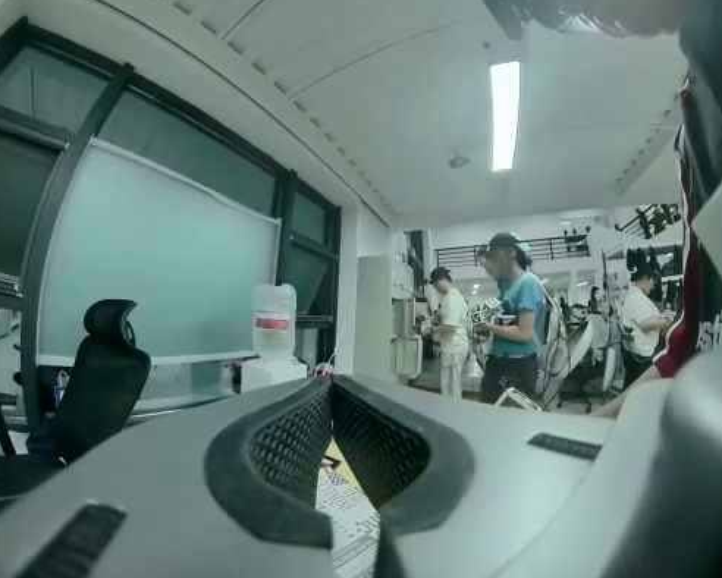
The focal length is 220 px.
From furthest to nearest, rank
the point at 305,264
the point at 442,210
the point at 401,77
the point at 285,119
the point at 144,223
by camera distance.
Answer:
the point at 442,210 → the point at 305,264 → the point at 285,119 → the point at 401,77 → the point at 144,223

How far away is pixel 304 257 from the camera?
2.319 m

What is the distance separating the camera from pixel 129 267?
2.765 ft

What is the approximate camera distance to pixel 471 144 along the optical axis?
1.956 meters

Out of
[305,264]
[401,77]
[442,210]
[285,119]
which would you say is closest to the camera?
[401,77]

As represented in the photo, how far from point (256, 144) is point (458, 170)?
226.0 cm

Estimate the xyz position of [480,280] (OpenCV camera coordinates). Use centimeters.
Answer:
(392.1, -22.1, 702.8)

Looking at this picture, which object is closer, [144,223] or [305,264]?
[144,223]

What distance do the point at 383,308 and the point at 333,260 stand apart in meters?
0.839

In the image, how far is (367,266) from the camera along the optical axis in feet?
8.337

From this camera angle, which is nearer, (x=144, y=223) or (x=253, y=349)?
(x=144, y=223)

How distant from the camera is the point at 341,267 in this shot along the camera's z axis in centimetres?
266.3

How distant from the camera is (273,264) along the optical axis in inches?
73.30

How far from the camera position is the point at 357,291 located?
8.377 feet

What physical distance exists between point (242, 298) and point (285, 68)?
5.971 feet

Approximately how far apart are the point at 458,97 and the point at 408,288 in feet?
6.935

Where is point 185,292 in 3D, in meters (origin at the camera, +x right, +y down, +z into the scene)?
(-1.127, 0.042, 1.173)

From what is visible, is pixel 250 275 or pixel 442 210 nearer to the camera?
pixel 250 275

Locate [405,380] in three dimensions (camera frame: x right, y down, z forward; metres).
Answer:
(0.589, 1.173, 2.787)

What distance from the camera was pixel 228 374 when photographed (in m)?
1.736

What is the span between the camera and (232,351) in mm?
1502

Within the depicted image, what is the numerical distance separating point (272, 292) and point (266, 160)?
1386 millimetres

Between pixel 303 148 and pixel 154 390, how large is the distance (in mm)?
2284
